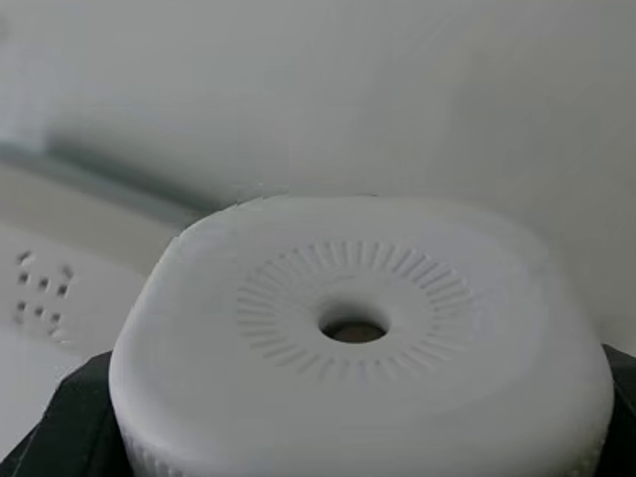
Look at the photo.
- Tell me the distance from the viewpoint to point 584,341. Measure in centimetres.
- Roughly 7.2cm from the viewpoint.
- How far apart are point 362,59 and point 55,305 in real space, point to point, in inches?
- approx 5.4in
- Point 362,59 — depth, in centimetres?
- Somewhere near 16.8cm.
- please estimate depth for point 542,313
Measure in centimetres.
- Looks like 7.5cm.
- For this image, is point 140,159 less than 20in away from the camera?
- yep
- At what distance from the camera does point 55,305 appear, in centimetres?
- 22.0cm or so.
